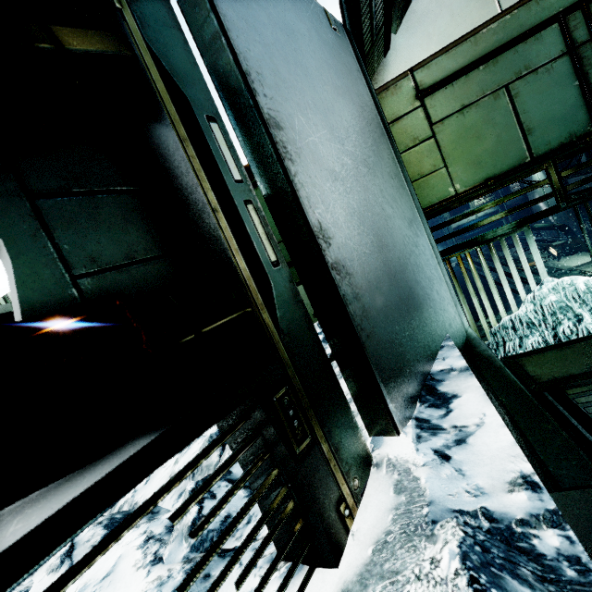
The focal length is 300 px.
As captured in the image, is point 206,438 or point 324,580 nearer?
point 324,580

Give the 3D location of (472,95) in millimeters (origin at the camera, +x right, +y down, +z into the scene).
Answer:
(2260, -2569, 3797)

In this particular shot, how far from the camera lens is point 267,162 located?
1188 mm

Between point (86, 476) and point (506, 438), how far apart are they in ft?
4.21

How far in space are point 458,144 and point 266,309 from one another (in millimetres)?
4239

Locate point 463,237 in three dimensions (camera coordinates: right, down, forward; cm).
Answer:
(1143, -400, 2016)

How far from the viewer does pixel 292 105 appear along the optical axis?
1.36 metres

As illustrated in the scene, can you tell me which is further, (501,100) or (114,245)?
(501,100)

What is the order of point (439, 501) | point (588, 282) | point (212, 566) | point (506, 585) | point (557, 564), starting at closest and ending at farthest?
1. point (506, 585)
2. point (557, 564)
3. point (439, 501)
4. point (212, 566)
5. point (588, 282)

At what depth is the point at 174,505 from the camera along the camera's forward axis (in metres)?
2.16

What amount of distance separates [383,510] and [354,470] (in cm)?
15

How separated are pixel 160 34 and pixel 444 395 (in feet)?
6.20

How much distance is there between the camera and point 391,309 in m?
1.55

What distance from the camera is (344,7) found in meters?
2.20

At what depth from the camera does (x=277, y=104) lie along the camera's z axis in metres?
1.26

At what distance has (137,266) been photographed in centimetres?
94

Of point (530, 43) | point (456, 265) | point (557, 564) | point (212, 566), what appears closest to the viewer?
point (557, 564)

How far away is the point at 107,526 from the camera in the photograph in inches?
83.1

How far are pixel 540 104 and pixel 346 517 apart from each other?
16.2 feet

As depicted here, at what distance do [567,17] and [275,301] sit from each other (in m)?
5.11

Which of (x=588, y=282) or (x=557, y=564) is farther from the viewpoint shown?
(x=588, y=282)

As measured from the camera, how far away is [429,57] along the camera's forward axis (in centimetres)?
384

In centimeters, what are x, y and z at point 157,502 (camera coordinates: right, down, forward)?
(-32, 48, 69)
